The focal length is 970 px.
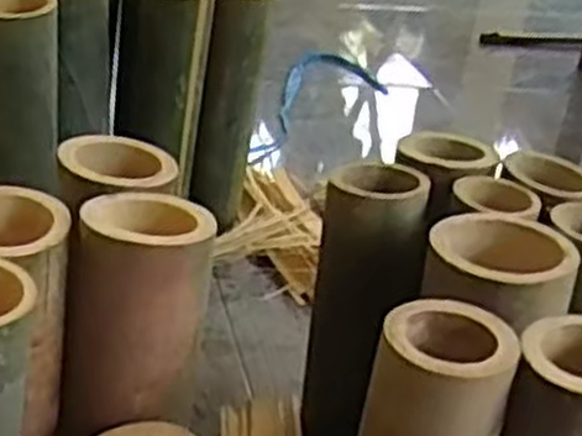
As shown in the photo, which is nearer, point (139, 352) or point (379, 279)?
point (139, 352)

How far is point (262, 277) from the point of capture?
3.818ft

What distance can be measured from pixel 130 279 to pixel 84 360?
9.1 centimetres

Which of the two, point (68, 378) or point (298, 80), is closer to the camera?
point (68, 378)

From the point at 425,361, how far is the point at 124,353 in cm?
21.5

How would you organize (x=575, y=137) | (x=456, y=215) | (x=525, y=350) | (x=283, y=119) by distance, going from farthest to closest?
(x=575, y=137) → (x=283, y=119) → (x=456, y=215) → (x=525, y=350)

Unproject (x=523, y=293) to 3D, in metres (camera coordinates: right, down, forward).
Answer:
(0.157, 0.051, 0.672)

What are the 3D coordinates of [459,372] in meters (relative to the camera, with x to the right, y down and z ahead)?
(0.094, 0.087, 0.558)

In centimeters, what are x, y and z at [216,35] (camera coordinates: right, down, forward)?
(-8.1, -19.9, 105.4)

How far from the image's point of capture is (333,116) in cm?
186.9

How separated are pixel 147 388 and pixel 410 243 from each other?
232 millimetres

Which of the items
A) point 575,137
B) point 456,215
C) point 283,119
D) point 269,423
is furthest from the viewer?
point 575,137

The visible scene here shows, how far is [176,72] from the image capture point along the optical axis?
1.029m

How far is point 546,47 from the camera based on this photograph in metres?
2.101

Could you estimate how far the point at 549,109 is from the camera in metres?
2.095

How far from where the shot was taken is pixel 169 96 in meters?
1.040

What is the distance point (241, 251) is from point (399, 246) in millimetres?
427

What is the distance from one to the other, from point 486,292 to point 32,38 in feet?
1.634

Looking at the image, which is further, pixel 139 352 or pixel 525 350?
pixel 139 352

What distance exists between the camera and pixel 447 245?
0.705 m

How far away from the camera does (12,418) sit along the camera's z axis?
0.590 m

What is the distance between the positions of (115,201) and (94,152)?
0.258 feet

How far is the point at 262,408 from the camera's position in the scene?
917 mm
